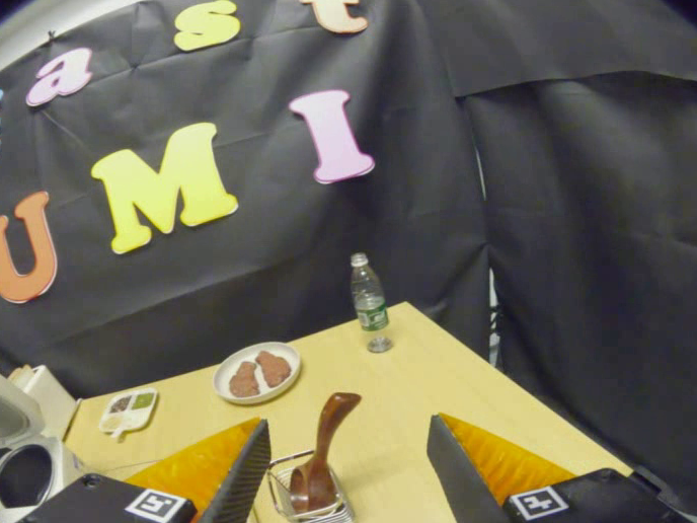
How far back from the lens is point column 587, row 429? I need it in centimeters.
Answer: 70.9
Give the depth of point column 399, row 67 relative to the camera. I need it in centimeters.
Answer: 85.6
Of point column 214, row 329 and point column 282, row 398, which is a longer way from the camera?
Answer: point column 214, row 329
How far from the camera would you say point column 505, row 383 is? I need it in centimeters.
Answer: 45.5
